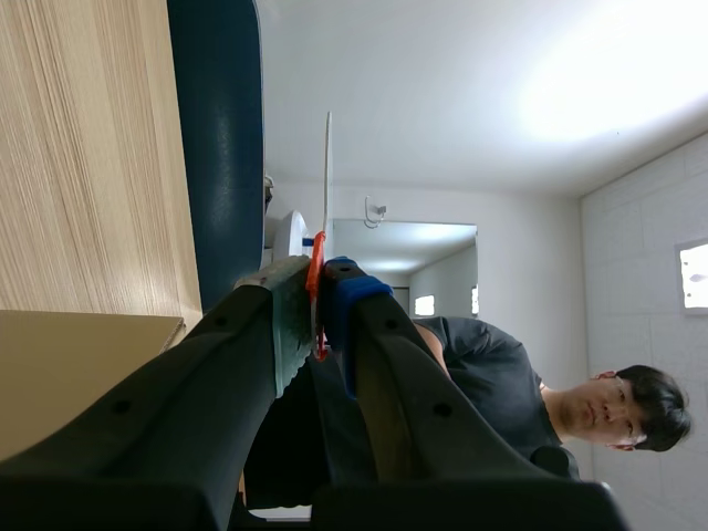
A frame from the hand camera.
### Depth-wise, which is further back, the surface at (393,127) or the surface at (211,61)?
the surface at (393,127)

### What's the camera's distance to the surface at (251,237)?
618 mm

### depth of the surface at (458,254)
3046 mm

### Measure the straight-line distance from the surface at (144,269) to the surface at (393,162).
2191 mm

